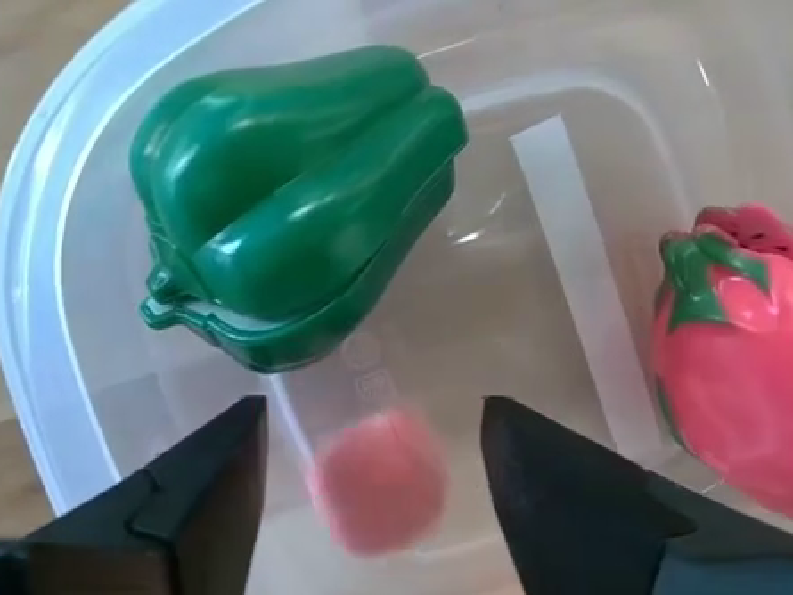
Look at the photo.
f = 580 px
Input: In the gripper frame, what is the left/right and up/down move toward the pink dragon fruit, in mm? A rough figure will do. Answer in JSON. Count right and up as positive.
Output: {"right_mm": 62, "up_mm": 16}
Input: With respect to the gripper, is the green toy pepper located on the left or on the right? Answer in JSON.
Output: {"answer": "left"}
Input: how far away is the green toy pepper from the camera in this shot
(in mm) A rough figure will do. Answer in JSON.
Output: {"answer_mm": 81}
